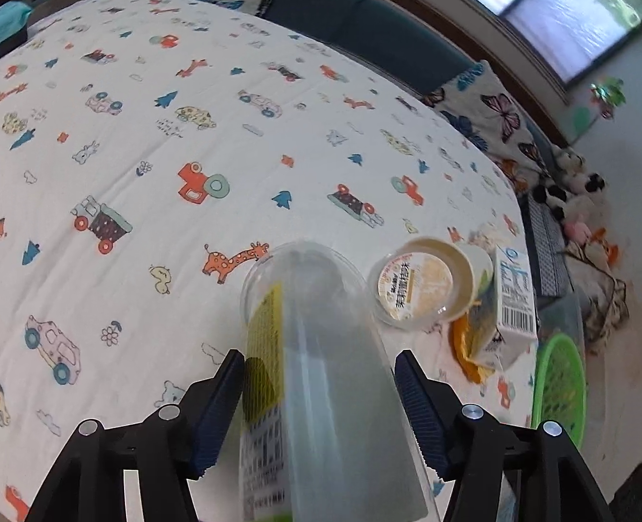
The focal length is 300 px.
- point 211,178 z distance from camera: 0.215 metres
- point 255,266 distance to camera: 0.195 metres
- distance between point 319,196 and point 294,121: 0.099 metres
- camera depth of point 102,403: 0.122 metres
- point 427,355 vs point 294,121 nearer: Point 427,355
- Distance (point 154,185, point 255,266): 0.102 metres
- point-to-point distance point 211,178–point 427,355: 0.232 metres
